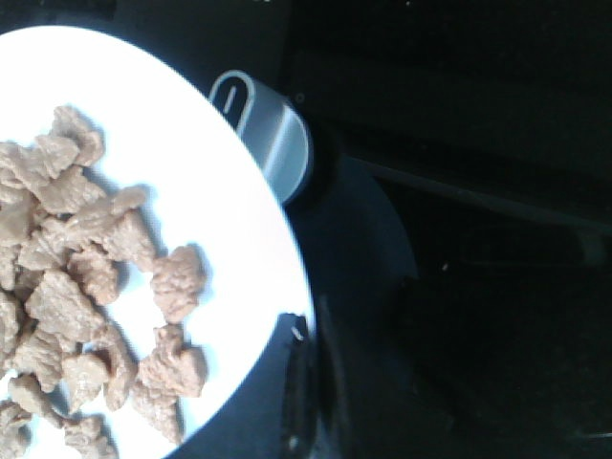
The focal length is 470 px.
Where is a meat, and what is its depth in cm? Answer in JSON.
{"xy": [179, 279], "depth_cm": 14.0}
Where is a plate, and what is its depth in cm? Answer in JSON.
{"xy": [170, 143], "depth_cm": 13.4}
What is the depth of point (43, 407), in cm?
16.2
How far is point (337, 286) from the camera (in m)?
0.17
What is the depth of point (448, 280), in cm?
15.2
